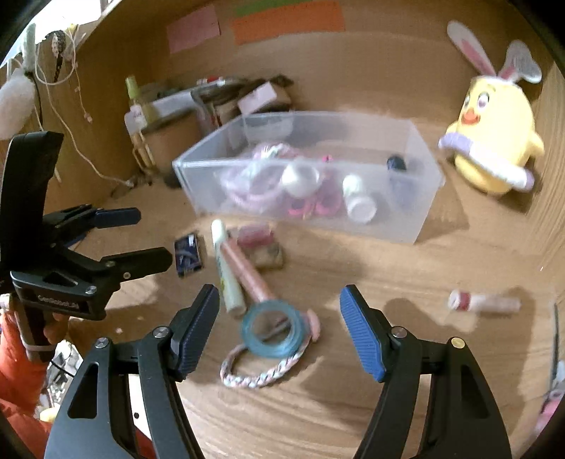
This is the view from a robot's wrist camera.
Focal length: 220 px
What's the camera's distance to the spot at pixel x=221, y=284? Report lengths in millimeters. 172
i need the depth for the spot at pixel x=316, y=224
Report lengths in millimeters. 211
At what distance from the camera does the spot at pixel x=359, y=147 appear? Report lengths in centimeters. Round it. 28
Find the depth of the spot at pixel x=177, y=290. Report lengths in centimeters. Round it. 19
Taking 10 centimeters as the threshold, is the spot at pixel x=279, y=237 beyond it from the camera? Yes.
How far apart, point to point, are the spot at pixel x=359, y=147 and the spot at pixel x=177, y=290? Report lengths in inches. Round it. 11
